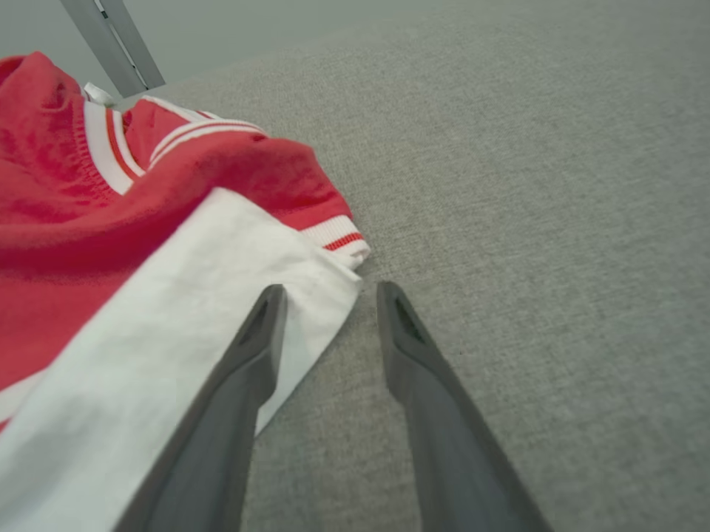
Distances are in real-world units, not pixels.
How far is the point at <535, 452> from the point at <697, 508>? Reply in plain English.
approx 3.2cm
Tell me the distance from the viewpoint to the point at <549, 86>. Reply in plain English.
Depth: 17.4cm.
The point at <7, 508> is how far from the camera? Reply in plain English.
The depth is 7.6cm.
